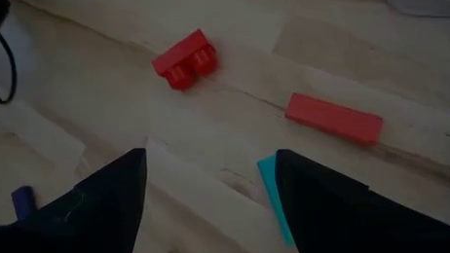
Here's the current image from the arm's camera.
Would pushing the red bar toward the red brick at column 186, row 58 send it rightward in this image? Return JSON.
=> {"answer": "no"}
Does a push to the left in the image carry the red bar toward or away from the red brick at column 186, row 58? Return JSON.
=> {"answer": "toward"}
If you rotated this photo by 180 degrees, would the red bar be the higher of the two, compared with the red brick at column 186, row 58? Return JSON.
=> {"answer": "yes"}
